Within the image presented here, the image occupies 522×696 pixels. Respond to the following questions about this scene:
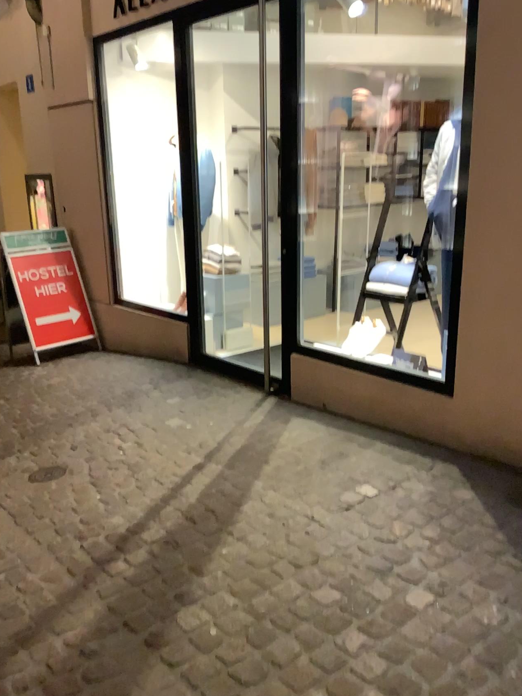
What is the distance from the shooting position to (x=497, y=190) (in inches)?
116

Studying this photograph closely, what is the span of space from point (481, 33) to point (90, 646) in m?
2.84

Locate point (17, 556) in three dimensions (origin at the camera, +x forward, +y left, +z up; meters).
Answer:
(2.57, 0.96, -0.82)

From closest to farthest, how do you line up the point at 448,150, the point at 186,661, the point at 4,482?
1. the point at 186,661
2. the point at 4,482
3. the point at 448,150

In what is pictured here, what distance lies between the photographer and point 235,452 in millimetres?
3528

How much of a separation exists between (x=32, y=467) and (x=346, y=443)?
1693mm

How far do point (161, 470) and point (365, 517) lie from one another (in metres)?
1.12

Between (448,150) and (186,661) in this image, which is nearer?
(186,661)

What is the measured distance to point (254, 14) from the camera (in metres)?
3.81

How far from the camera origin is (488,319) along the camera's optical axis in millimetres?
3086

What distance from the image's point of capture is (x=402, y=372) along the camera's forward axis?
3.57 metres

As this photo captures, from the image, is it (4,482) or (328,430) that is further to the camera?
(328,430)

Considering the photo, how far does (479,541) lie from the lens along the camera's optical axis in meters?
2.49

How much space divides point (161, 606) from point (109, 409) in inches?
89.6

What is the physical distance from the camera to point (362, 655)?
1.93m

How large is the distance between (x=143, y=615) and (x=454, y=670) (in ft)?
3.25

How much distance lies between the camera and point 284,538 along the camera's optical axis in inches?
102

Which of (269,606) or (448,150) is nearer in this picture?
(269,606)

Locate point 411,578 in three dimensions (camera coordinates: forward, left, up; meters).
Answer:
(2.29, -0.52, -0.80)

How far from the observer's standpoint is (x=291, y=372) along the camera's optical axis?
13.8ft

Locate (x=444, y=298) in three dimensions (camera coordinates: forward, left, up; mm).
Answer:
(3769, -1054, 285)

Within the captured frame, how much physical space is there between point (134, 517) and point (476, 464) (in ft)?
5.32

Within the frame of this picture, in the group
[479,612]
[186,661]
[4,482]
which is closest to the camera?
[186,661]
